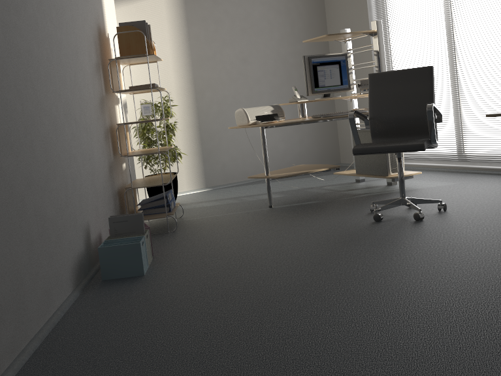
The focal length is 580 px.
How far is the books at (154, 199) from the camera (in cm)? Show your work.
Edge pixels: (139, 209), (174, 196)
Physical size ≈ 30.5 cm
Apparent size = √((174 - 139)² + (209 - 196)²) = 37 px
Depth = focal length × physical size / apparent size = 580 × 30.5 / 37 = 478.1 cm
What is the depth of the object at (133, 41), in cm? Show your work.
Edge pixels: (118, 46), (154, 46)
Physical size ≈ 28.9 cm
Apparent size = 154 - 118 = 36 px
Depth = focal length × physical size / apparent size = 580 × 28.9 / 36 = 465.6 cm
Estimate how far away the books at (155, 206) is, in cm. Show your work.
Edge pixels: (139, 209), (175, 203)
Physical size ≈ 29.4 cm
Apparent size = √((175 - 139)² + (209 - 203)²) = 36 px
Depth = focal length × physical size / apparent size = 580 × 29.4 / 36 = 473.7 cm
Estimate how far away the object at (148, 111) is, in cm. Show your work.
Edge pixels: (140, 112), (158, 112)
Physical size ≈ 14.7 cm
Apparent size = 158 - 140 = 18 px
Depth = focal length × physical size / apparent size = 580 × 14.7 / 18 = 473.7 cm
